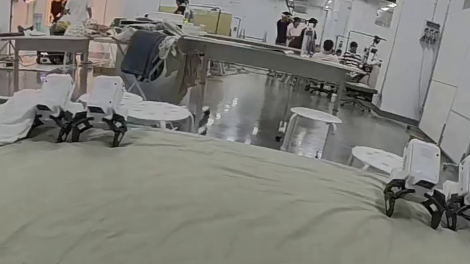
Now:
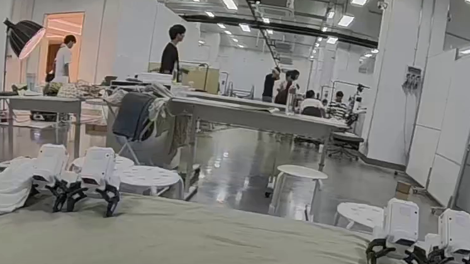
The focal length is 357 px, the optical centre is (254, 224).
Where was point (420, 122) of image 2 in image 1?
[436, 78]
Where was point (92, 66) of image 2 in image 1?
[100, 9]
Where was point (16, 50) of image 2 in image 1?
out of view
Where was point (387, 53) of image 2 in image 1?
[405, 6]
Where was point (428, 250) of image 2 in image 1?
[447, 196]
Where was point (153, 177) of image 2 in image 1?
[163, 112]
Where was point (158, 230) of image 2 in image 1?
[166, 160]
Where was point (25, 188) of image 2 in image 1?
[28, 118]
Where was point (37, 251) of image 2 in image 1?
[38, 179]
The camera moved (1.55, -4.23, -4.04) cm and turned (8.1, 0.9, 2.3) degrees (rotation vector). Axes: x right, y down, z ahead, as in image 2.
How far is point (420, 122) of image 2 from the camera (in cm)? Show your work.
Match in image 1: (436, 78)
Lens distortion: too large to triangulate
Depth by eye ≈ 496.4 cm
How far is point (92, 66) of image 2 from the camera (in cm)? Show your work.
Match in image 1: (100, 9)
Lens distortion: too large to triangulate
Depth by eye ≈ 623.1 cm
